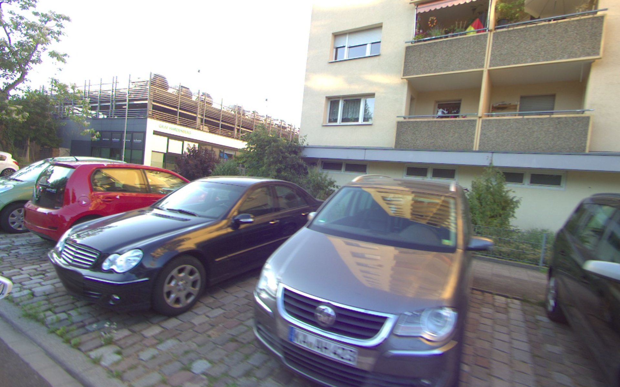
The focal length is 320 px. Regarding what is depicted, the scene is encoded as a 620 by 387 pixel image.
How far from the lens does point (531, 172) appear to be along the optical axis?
1027cm

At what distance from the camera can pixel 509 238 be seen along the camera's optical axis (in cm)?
778

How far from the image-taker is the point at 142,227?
140 inches

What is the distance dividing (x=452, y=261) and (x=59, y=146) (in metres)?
39.7

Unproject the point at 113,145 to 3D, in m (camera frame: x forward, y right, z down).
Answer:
(31.45, -19.53, -5.40)

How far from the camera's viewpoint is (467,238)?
9.70 feet

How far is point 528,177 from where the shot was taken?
10.3 metres

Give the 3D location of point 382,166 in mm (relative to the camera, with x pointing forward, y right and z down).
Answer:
(13011, 2915, -1389)

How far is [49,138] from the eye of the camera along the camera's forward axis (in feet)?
103

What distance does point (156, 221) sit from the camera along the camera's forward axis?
3783mm

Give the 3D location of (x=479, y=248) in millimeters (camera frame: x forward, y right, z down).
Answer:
(2979, 1570, 416)

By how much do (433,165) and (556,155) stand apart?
3679 millimetres

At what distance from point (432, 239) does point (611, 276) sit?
4.17 ft

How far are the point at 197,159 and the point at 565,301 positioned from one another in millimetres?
14272

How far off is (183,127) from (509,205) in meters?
30.3

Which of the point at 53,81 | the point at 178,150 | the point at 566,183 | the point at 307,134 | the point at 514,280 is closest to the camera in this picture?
the point at 514,280

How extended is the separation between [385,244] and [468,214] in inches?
56.2

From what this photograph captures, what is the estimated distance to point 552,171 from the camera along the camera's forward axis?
9964 mm

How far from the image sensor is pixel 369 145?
43.5 ft

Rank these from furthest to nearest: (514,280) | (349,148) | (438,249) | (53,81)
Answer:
1. (53,81)
2. (349,148)
3. (514,280)
4. (438,249)

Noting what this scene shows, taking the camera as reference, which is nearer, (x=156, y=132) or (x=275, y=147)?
(x=275, y=147)

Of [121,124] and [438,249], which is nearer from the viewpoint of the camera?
[438,249]

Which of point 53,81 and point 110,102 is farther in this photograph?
point 110,102
